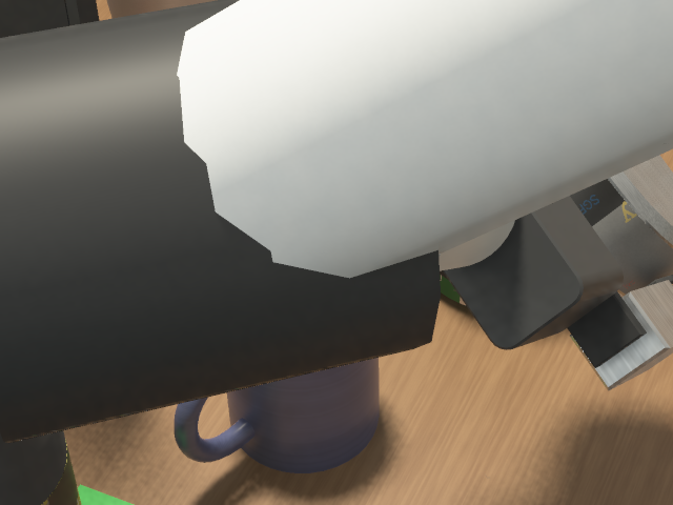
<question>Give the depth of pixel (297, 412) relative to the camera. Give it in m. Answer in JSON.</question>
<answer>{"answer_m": 0.593}</answer>
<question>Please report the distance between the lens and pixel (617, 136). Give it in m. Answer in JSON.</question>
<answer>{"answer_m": 0.214}</answer>
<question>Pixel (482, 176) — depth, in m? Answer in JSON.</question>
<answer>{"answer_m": 0.220}</answer>
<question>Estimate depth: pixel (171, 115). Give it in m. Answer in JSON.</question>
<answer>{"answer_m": 0.232}</answer>
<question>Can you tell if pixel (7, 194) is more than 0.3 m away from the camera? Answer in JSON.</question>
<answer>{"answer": false}</answer>
